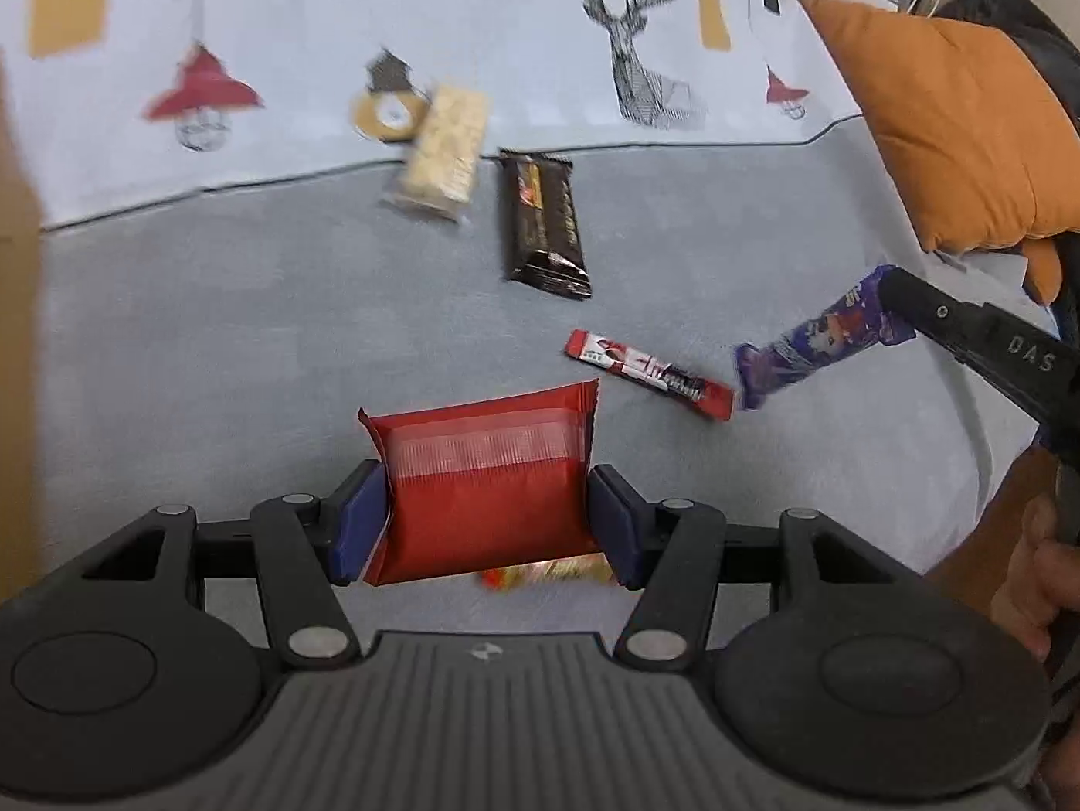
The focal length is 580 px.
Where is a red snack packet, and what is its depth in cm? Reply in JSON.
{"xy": [484, 485], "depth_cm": 13.3}
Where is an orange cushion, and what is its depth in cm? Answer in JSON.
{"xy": [963, 121], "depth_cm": 54.7}
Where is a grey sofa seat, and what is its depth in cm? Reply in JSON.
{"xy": [237, 345], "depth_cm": 27.5}
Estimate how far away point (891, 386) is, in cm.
39.7
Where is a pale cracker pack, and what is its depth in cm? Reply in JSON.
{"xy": [442, 154], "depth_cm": 35.1}
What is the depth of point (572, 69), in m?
0.454
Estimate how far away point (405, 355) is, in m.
0.299
